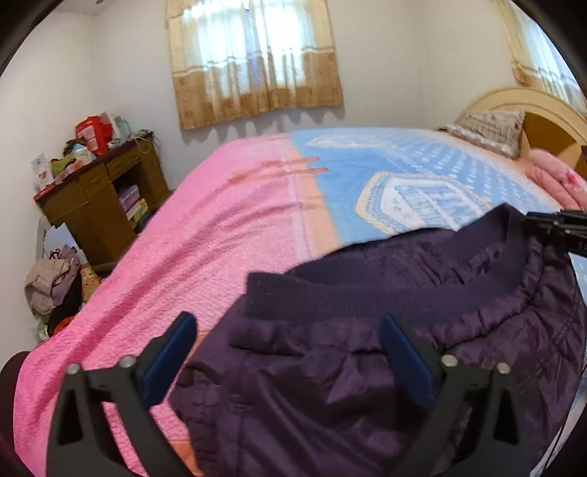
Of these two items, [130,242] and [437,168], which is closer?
[437,168]

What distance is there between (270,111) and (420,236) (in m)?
1.838

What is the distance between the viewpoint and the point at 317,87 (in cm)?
148.7

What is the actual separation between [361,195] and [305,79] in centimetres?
166.1

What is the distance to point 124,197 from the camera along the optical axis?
1.296 metres

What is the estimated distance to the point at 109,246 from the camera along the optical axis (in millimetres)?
1088

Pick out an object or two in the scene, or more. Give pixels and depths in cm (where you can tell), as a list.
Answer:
- pink blanket (202, 239): 33.8 cm
- pillow (488, 128)
- cluttered brown desk (99, 195)
- dark purple quilted jacket (330, 385)

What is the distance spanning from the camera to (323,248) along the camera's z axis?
0.975ft

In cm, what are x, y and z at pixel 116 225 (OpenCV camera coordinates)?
(-113.8, -16.1, 114.6)

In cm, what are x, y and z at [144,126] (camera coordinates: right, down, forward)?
(-135.4, -116.2, 153.1)

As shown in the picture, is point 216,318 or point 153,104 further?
point 153,104

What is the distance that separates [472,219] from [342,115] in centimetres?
178.9

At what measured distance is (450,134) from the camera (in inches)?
39.87

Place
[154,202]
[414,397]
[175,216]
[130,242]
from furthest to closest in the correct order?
1. [154,202]
2. [130,242]
3. [175,216]
4. [414,397]

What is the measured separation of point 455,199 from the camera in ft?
1.233

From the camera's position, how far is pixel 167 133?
1633 millimetres

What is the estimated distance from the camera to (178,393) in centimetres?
14.6
